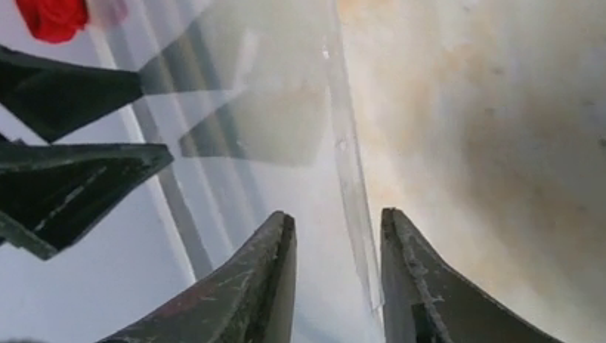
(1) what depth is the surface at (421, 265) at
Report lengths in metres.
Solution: 0.107 metres.
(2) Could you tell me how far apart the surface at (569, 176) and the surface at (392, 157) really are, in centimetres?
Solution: I get 6.5 centimetres.
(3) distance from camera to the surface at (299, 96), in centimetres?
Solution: It's roughly 22.1 centimetres from the lens.
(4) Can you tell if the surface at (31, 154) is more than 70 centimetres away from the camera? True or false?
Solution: false
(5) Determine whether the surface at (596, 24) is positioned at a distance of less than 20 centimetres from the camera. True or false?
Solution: true
